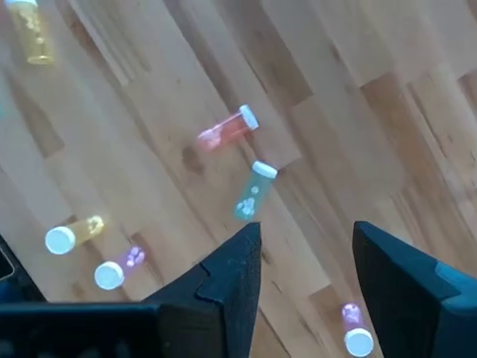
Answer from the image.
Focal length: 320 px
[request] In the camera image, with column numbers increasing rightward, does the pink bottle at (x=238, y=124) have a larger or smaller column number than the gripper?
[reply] Smaller.
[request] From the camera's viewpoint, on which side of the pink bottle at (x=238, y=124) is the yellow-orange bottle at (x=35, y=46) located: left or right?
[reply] Left.
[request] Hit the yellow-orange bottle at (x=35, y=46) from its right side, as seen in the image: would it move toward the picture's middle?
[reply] No.
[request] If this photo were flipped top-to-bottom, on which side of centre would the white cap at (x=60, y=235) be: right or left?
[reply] Left.
